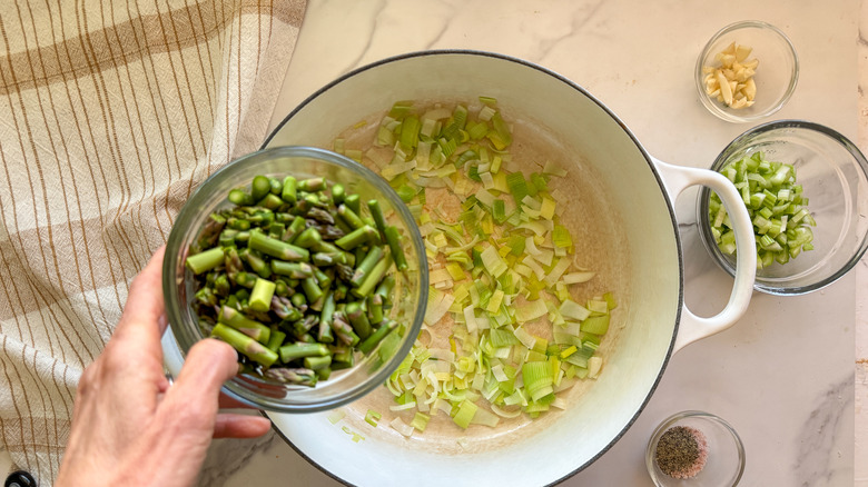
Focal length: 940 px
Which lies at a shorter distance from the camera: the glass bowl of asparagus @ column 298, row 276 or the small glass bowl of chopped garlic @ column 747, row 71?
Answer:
The glass bowl of asparagus.
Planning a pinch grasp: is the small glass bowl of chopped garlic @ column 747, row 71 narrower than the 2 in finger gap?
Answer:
No.
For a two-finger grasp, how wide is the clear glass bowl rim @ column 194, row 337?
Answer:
5.9 in.
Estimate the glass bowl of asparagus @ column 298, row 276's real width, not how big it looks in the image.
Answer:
5.8 in.
